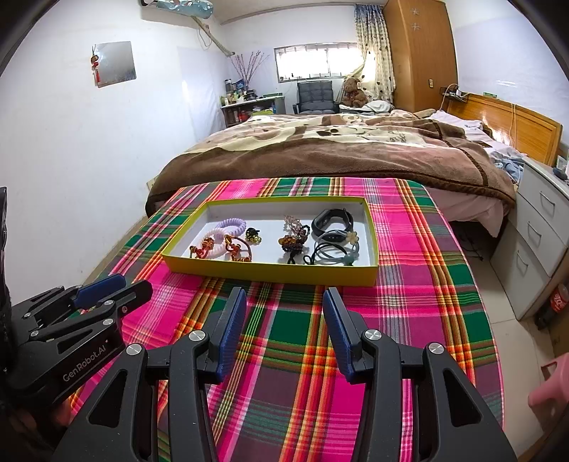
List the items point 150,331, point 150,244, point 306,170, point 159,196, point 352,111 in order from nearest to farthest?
1. point 150,331
2. point 150,244
3. point 306,170
4. point 159,196
5. point 352,111

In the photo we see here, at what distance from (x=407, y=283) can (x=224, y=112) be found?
9.650 feet

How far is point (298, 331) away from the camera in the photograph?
0.200 meters

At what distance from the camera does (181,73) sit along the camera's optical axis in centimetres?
156.7

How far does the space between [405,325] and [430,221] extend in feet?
0.669

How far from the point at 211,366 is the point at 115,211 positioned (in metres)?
1.650

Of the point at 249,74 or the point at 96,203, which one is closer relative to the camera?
the point at 96,203

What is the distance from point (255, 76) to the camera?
2385 millimetres

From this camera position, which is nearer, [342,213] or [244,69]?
[342,213]

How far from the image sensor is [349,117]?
50.50 inches

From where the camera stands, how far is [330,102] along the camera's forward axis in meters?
2.280

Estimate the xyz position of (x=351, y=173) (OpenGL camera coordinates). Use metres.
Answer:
(0.237, 0.224, -0.708)

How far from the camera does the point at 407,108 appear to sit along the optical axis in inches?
69.72

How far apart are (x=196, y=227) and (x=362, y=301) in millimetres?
285

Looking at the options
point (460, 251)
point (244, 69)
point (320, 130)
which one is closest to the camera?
point (460, 251)

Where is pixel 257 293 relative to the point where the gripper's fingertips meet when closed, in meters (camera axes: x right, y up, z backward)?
(-0.030, -0.027, -0.116)

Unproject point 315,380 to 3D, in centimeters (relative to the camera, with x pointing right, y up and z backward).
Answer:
(2.8, -12.1, -15.7)

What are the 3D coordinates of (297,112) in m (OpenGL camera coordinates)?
(0.182, 1.573, -2.411)

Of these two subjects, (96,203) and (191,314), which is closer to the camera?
(191,314)

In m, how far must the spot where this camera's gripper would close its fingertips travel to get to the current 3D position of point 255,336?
0.098

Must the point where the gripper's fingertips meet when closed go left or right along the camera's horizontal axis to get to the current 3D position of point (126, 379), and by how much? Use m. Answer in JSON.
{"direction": "left", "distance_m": 0.056}

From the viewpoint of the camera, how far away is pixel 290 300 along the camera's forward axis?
23.2 centimetres

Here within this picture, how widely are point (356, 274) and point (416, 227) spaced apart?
160mm

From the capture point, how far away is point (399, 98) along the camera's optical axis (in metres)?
1.920

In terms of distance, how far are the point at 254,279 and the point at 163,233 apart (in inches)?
9.45

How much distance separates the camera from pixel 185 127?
1.832 meters

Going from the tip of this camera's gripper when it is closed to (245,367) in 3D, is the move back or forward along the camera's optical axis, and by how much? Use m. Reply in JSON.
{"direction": "forward", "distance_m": 0.045}
